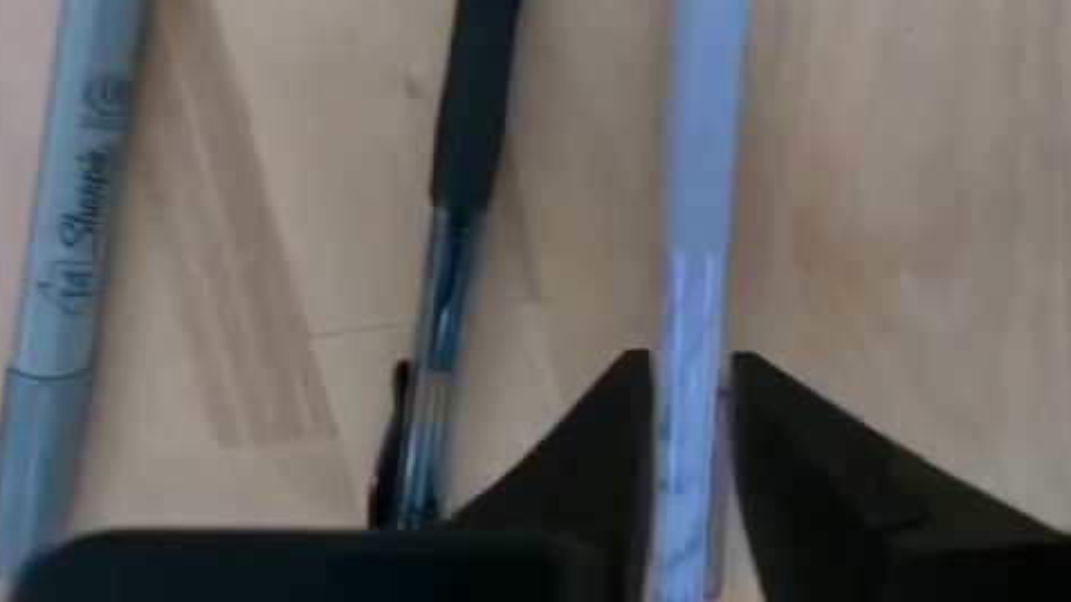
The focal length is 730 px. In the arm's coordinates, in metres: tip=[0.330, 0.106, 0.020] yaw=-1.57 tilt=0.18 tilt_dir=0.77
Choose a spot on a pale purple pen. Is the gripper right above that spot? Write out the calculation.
Pale purple pen: pixel (706, 185)
Spot straight below the gripper: (688, 357)
Gap right in the picture ≈ 0.002 m
Gap up in the picture ≈ 0.028 m
Picture right, in the arm's axes = (cos(yaw), sin(yaw)) = (cos(-1.57), sin(-1.57)) = (0.001, -1.000)
Picture up, in the arm's axes = (-sin(yaw), cos(yaw)) = (1.000, 0.001)
Move = gap right * picture right + gap up * picture up = 0.002 * (0.001, -1.000) + 0.028 * (1.000, 0.001) = (0.028, -0.002) m
Target = tip + move = (0.330, 0.106) + (0.028, -0.002) = (0.358, 0.104) m
Distance to move = sqrt(0.028^2 + (-0.002)^2) = 0.028 m
Lined up (within 0.02 m)? 0.028 >= 0.02, so no
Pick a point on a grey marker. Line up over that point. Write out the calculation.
Grey marker: pixel (77, 232)
Spot straight below the gripper: (688, 357)
Gap right in the picture ≈ -0.111 m
Gap up in the picture ≈ 0.017 m
Picture right, in the arm's axes = (cos(yaw), sin(yaw)) = (cos(-1.57), sin(-1.57)) = (0.001, -1.000)
Picture up, in the arm's axes = (-sin(yaw), cos(yaw)) = (1.000, 0.001)
Move = gap right * picture right + gap up * picture up = -0.111 * (0.001, -1.000) + 0.017 * (1.000, 0.001) = (0.017, 0.111) m
Target = tip + move = (0.330, 0.106) + (0.017, 0.111) = (0.347, 0.217) m
Distance to move = sqrt(0.017^2 + 0.111^2) = 0.112 m
Already lined up (within 0.02 m)? 0.112 >= 0.02, so no
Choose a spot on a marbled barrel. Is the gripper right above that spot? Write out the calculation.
Marbled barrel: pixel (685, 436)
Spot straight below the gripper: (688, 357)
Gap right in the picture ≈ 0.000 m
Gap up in the picture ≈ -0.012 m
Picture right, in the arm's axes = (cos(yaw), sin(yaw)) = (cos(-1.57), sin(-1.57)) = (0.001, -1.000)
Picture up, in the arm's axes = (-sin(yaw), cos(yaw)) = (1.000, 0.001)
Move = gap right * picture right + gap up * picture up = 0.000 * (0.001, -1.000) + (-0.012) * (1.000, 0.001) = (-0.012, 0.000) m
Target = tip + move = (0.330, 0.106) + (-0.012, 0.000) = (0.318, 0.106) m
Distance to move = sqrt((-0.012)^2 + 0.000^2) = 0.012 m
Lined up (within 0.02 m)? 0.012 < 0.02, so yes
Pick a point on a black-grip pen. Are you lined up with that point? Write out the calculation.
Black-grip pen: pixel (465, 140)
Spot straight below the gripper: (688, 357)
Gap right in the picture ≈ -0.038 m
Gap up in the picture ≈ 0.034 m
Picture right, in the arm's axes = (cos(yaw), sin(yaw)) = (cos(-1.57), sin(-1.57)) = (0.001, -1.000)
Picture up, in the arm's axes = (-sin(yaw), cos(yaw)) = (1.000, 0.001)
Move = gap right * picture right + gap up * picture up = -0.038 * (0.001, -1.000) + 0.034 * (1.000, 0.001) = (0.034, 0.038) m
Target = tip + move = (0.330, 0.106) + (0.034, 0.038) = (0.364, 0.144) m
Distance to move = sqrt(0.034^2 + 0.038^2) = 0.051 m
Lined up (within 0.02 m)? 0.051 >= 0.02, so no
